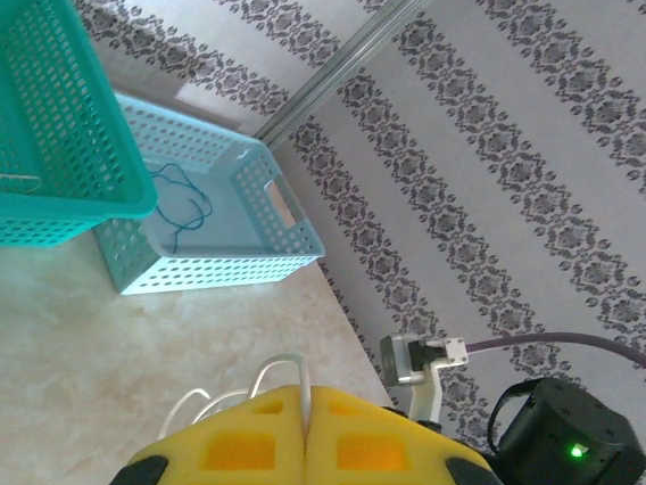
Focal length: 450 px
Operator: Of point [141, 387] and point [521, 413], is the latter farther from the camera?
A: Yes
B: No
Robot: B
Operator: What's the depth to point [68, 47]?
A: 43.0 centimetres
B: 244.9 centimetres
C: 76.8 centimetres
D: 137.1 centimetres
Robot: A
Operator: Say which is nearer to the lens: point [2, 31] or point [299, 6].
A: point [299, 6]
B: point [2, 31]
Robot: B
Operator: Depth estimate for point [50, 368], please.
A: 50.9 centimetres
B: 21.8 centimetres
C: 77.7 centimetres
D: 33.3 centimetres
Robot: D
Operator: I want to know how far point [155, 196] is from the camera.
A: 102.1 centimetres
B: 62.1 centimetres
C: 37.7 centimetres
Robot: C
